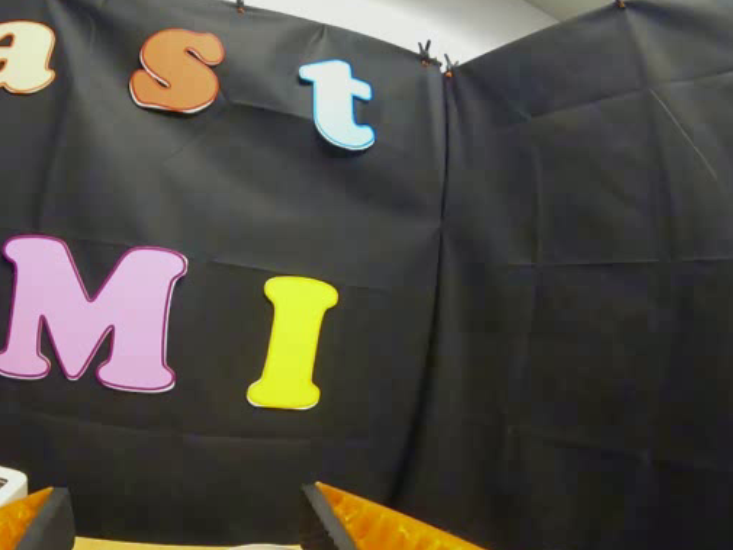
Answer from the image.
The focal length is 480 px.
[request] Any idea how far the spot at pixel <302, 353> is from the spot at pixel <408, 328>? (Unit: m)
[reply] Approx. 0.281 m
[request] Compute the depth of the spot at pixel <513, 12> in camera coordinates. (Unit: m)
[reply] Approx. 2.013 m
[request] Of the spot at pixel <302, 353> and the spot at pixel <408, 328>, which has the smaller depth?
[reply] The spot at pixel <302, 353>
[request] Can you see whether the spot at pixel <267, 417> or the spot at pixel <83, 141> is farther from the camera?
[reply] The spot at pixel <267, 417>
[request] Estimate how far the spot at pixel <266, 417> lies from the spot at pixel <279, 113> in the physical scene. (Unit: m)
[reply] Approx. 0.752 m
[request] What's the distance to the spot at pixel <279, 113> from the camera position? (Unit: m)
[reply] Approx. 0.989 m
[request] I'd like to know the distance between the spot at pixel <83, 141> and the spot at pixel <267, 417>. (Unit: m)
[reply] Approx. 0.747 m
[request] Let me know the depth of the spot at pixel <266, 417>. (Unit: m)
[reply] Approx. 0.901 m
